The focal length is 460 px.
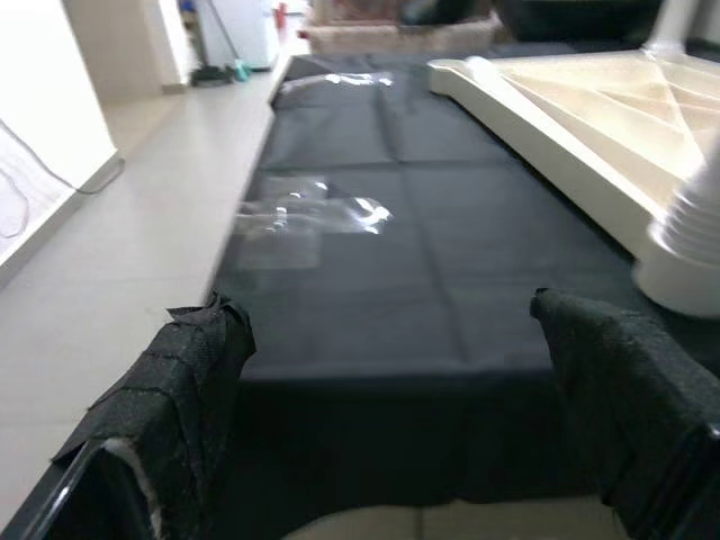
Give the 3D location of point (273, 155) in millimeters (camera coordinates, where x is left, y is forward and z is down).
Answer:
(96, 486, -124)

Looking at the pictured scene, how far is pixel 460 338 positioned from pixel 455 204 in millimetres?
165

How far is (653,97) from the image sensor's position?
56.4cm

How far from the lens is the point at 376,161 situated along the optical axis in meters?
0.473

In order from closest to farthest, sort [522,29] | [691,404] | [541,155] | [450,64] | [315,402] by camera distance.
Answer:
1. [691,404]
2. [315,402]
3. [541,155]
4. [450,64]
5. [522,29]

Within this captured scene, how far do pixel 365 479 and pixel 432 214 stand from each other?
213 millimetres

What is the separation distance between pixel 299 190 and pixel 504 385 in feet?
0.845

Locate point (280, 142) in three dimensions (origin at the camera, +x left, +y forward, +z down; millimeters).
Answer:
(96, 523, -149)

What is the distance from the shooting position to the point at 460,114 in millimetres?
598

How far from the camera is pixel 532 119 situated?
46.7cm

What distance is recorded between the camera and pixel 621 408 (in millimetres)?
73

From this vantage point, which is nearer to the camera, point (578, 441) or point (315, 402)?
point (578, 441)

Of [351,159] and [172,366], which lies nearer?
[172,366]

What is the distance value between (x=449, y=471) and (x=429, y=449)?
0.020 metres

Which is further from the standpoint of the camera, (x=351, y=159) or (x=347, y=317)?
(x=351, y=159)

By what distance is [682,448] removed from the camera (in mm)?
60

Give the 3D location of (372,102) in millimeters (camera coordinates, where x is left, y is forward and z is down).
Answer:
(-11, 646, -239)

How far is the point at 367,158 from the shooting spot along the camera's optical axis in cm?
47.9

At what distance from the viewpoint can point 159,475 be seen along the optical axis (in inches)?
2.53

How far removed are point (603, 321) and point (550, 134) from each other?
0.400 meters

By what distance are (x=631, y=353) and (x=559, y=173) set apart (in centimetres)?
37.4

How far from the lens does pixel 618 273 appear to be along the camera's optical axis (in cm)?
30.9

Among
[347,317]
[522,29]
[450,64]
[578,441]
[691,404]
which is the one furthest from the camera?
[522,29]
